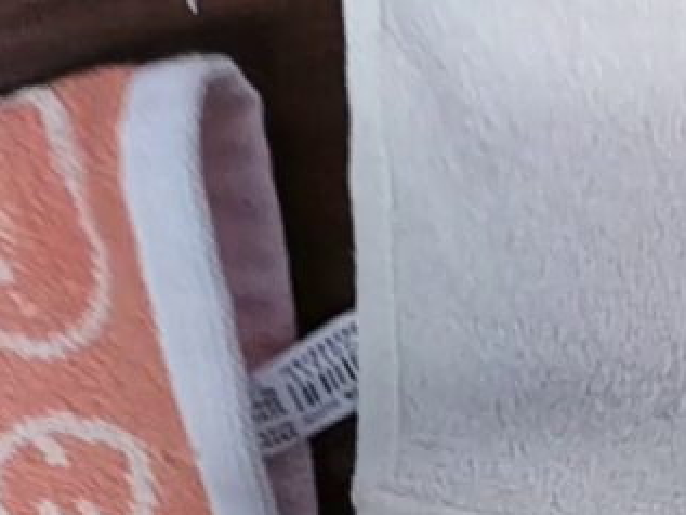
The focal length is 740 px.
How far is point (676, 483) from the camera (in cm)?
9.6
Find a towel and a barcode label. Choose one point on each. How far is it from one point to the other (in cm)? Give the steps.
Towel: at (654, 11), depth ≈ 9.1 cm
Barcode label: at (304, 392), depth ≈ 11.6 cm
Gap across the image ≈ 7.5 cm
Depth gap = 11.6 − 9.1 = 2.5 cm
Distance = √(gap across the image² + depth gap²) = √(7.5² + 2.5²) = 7.9 cm
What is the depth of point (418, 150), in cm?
10.8
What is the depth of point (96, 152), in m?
0.11
